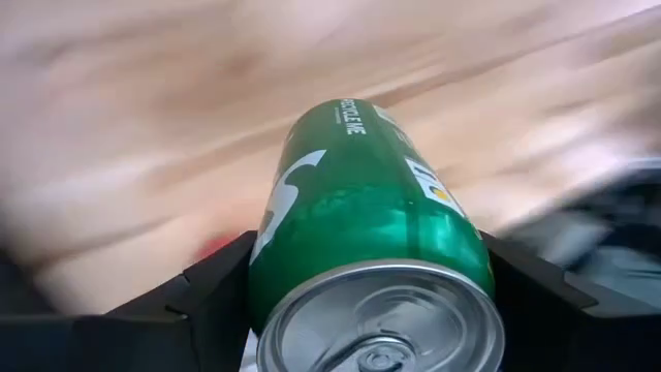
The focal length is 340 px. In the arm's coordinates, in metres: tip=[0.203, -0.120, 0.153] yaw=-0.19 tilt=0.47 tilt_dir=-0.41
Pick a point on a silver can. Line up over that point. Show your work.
Silver can: pixel (384, 315)
Spot straight below the gripper: (363, 247)
Gap right in the image ≈ -0.014 m (measured parallel to the ground, though from here the point appears right of the landing spot)
Gap up in the image ≈ 0.006 m (measured parallel to the ground, though from here the point appears below the landing spot)
Image right, in the arm's axes = (cos(yaw), sin(yaw)) = (cos(-0.19), sin(-0.19)) = (0.982, -0.189)
Image up, in the arm's axes = (-sin(yaw), cos(yaw)) = (0.189, 0.982)
Move = gap right × image right + gap up × image up = -0.014 × (0.982, -0.189) + 0.006 × (0.189, 0.982) = (-0.013, 0.009) m
New position = tip + move = (0.203, -0.120) + (-0.013, 0.009) = (0.190, -0.111) m
Length of the move = √((-0.013)² + 0.009²) = 0.016 m
Lined up to begin with (within 0.02 m)? 0.016 < 0.02, so yes
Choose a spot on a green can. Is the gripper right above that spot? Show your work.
Green can: pixel (370, 280)
Spot straight below the gripper: (363, 247)
Gap right in the image ≈ -0.018 m (measured parallel to the ground, though from here the point appears right of the landing spot)
Gap up in the image ≈ 0.017 m (measured parallel to the ground, though from here the point appears below the landing spot)
Image right, in the arm's axes = (cos(yaw), sin(yaw)) = (cos(-0.19), sin(-0.19)) = (0.982, -0.189)
Image up, in the arm's axes = (-sin(yaw), cos(yaw)) = (0.189, 0.982)
Move = gap right × image right + gap up × image up = -0.018 × (0.982, -0.189) + 0.017 × (0.189, 0.982) = (-0.014, 0.020) m
New position = tip + move = (0.203, -0.120) + (-0.014, 0.020) = (0.189, -0.100) m
Length of the move = √((-0.014)² + 0.020²) = 0.024 m
Lined up (within 0.02 m)? 0.024 ≥ 0.02, so no
